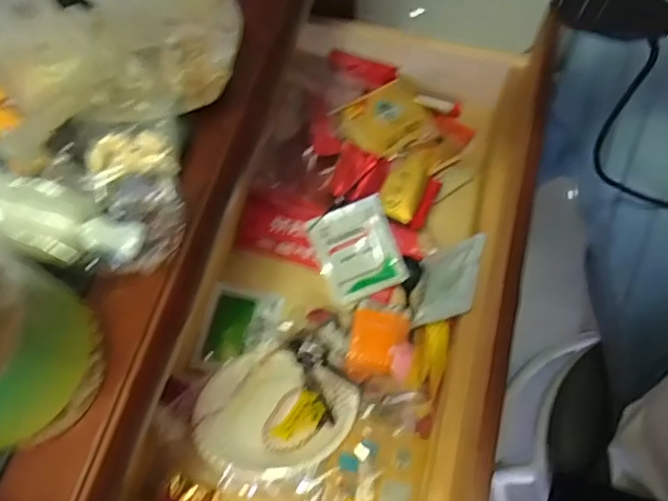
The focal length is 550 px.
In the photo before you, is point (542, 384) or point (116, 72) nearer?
point (116, 72)

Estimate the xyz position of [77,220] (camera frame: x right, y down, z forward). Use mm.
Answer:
(-137, -16, 296)

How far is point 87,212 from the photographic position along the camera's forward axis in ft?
0.977

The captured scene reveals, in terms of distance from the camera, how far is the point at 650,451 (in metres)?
0.385

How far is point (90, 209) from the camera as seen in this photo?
11.74 inches

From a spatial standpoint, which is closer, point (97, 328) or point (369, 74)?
point (97, 328)

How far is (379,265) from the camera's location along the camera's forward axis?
52.9 centimetres

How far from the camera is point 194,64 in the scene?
12.48 inches

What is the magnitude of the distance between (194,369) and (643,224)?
41.9 centimetres

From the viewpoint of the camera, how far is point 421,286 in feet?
1.712

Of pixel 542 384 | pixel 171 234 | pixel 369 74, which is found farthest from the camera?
pixel 542 384

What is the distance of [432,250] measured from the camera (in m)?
0.553

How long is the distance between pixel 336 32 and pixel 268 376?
0.353 m

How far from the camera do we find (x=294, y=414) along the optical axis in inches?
16.96

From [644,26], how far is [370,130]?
0.288 metres

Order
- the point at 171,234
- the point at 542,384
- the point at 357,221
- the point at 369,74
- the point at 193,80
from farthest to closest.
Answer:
the point at 542,384 → the point at 369,74 → the point at 357,221 → the point at 193,80 → the point at 171,234

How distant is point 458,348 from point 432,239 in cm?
14.7

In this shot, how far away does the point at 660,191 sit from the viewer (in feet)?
1.536

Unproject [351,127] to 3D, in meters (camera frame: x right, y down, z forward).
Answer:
(0.018, -0.125, 0.565)

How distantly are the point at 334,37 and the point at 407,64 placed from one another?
3.26 inches

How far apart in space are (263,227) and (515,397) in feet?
1.340

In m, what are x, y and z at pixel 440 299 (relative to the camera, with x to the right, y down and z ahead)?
(0.094, 0.043, 0.488)

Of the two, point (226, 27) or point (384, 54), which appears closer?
point (226, 27)
